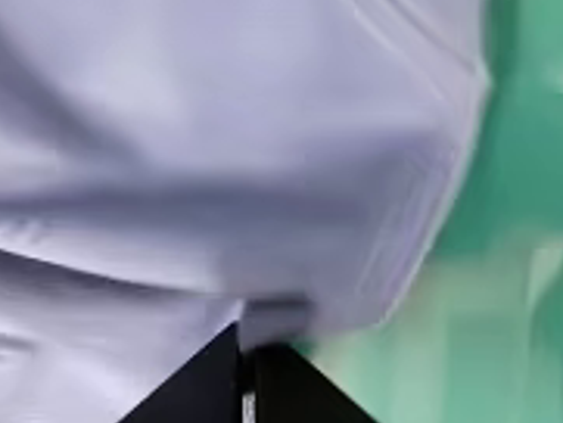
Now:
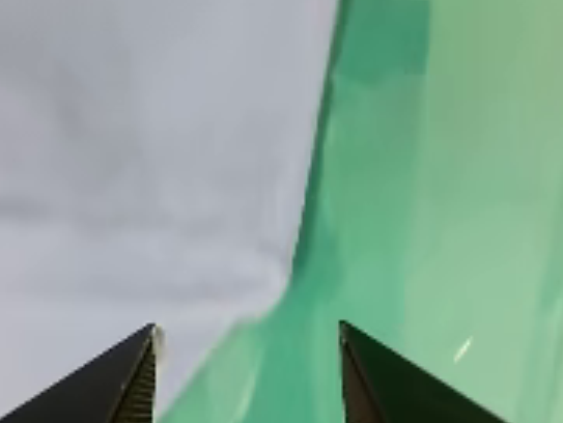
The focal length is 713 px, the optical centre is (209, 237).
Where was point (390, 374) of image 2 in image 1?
on the gripper
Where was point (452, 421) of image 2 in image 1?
on the gripper
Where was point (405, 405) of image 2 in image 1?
on the gripper
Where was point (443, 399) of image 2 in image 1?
on the gripper
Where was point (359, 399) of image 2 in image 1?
on the gripper
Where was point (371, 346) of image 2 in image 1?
on the gripper
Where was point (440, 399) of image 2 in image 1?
on the gripper
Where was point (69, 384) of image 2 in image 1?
on the gripper
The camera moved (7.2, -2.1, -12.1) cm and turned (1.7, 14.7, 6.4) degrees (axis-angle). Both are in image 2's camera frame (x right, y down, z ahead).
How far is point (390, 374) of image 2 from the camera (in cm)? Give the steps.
Same point in image 1: it moves with the camera, so can't triangulate
Depth by eye ≈ 13.9 cm
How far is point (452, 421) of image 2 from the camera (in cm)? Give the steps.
Same point in image 1: it moves with the camera, so can't triangulate
Depth by eye ≈ 11.8 cm
